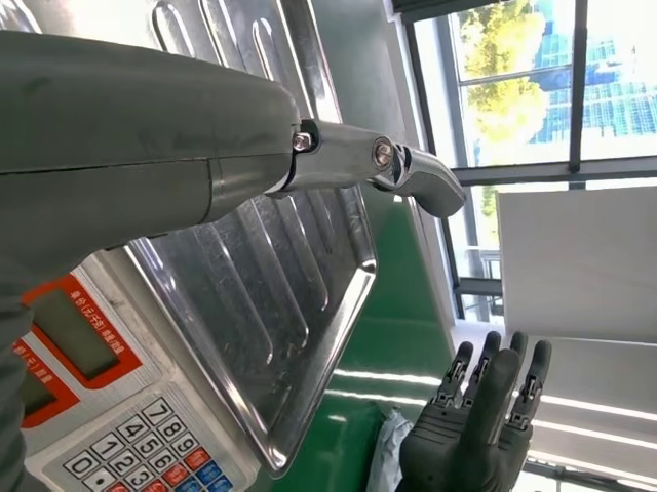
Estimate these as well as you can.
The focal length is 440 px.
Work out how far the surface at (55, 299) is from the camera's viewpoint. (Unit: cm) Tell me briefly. 17.5 cm or so.
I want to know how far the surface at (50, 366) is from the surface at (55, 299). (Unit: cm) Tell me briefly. Roughly 3.4 cm in a straight line.
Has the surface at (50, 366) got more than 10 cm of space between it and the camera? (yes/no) Yes.
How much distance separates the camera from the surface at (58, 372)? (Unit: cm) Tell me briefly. Roughly 18.8 cm.
